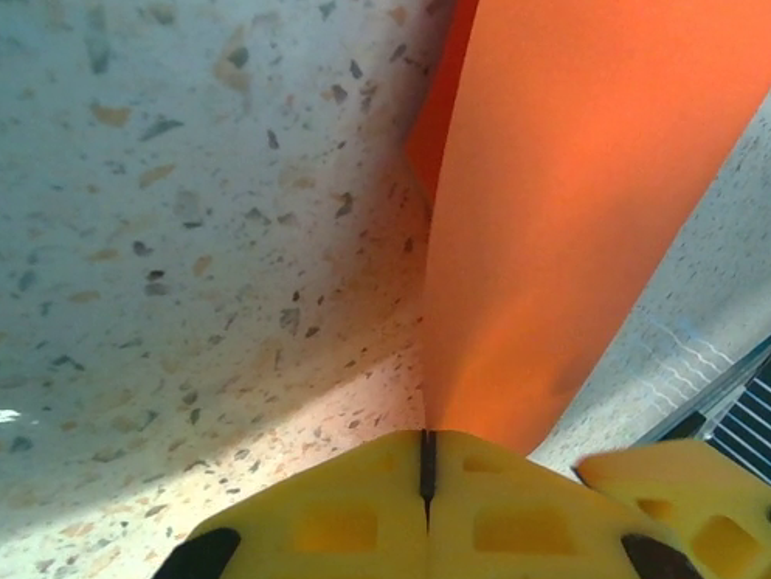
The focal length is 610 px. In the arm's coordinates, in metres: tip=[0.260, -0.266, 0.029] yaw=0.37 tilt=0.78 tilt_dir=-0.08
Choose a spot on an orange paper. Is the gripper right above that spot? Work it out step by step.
Orange paper: pixel (649, 0)
Where the gripper would land: (353, 381)
Offset right in the image ≈ 0.057 m
Offset up in the image ≈ 0.052 m
Image right, in the arm's axes = (cos(yaw), sin(yaw)) = (cos(0.37), sin(0.37)) = (0.932, 0.362)
Image up, in the arm's axes = (-sin(yaw), cos(yaw)) = (-0.362, 0.932)
Move = offset right * image right + offset up * image up = 0.057 * (0.932, 0.362) + 0.052 * (-0.362, 0.932) = (0.034, 0.069) m
New position = tip + move = (0.260, -0.266) + (0.034, 0.069) = (0.294, -0.197) m
Distance to move = sqrt(0.034^2 + 0.069^2) = 0.077 m
Lined up (within 0.02 m)? 0.077 >= 0.02, so no
